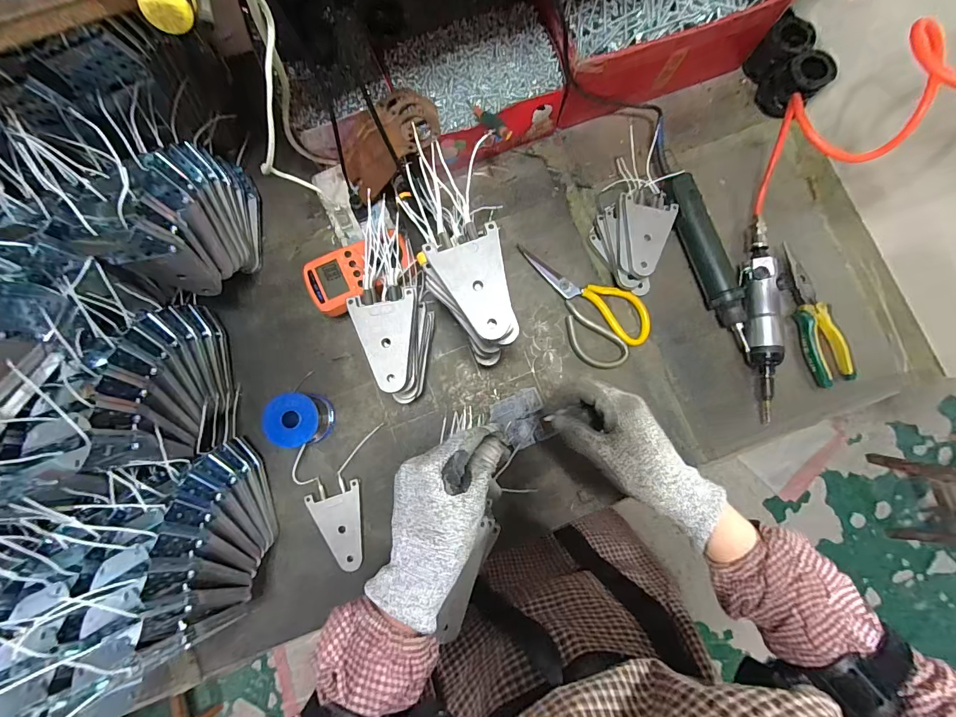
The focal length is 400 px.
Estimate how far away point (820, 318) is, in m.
0.534
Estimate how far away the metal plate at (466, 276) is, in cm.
36.0
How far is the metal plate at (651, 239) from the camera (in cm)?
51.2
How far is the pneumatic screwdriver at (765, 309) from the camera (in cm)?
53.7
